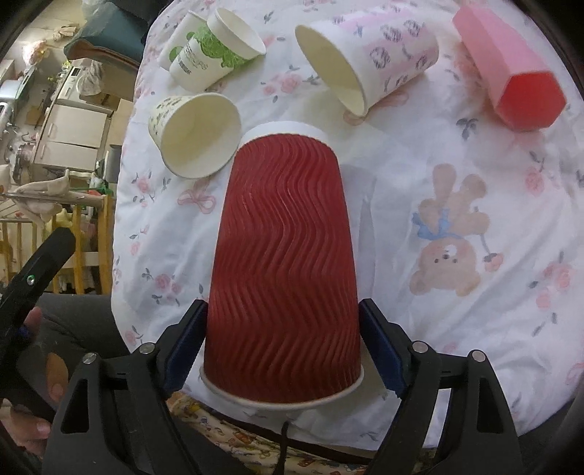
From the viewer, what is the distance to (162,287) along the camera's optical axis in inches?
8.20

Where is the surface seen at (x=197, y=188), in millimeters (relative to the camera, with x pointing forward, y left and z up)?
(192, 78, 50)

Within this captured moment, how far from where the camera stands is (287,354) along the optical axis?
0.249ft

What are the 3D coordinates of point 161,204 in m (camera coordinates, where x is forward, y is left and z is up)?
(0.217, 0.133, 0.042)

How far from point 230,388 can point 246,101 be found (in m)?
0.208

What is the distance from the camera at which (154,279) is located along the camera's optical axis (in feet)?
0.682

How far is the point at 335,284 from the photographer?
8.8 centimetres

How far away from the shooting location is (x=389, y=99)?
0.117m

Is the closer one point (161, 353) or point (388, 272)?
point (161, 353)

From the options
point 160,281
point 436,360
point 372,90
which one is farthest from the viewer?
point 160,281

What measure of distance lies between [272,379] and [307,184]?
0.267 feet

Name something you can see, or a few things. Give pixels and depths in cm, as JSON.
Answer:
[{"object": "floral bedsheet", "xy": [438, 164], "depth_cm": 10.7}, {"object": "red ribbed paper cup", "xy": [283, 263], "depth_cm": 8.5}]

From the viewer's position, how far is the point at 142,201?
24.5 centimetres

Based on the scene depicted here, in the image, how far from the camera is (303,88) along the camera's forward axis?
149 mm

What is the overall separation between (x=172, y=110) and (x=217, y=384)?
16.8 centimetres

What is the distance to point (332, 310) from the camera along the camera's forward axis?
84mm

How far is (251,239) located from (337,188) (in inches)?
1.94
